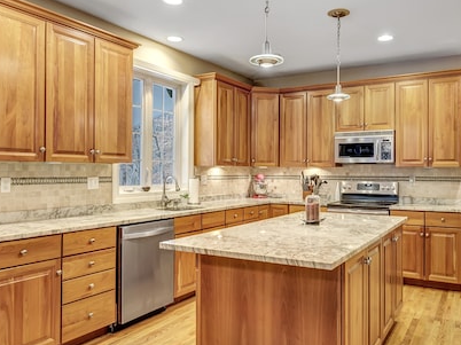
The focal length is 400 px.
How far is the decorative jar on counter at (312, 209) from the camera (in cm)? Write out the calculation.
Endpoints: (312, 194), (312, 224)
Actual size ≈ 22.9 cm
Apparent size = 224 - 194 = 30 px
Depth = focal length × actual size / apparent size = 400 × 22.9 / 30 = 305.3 cm
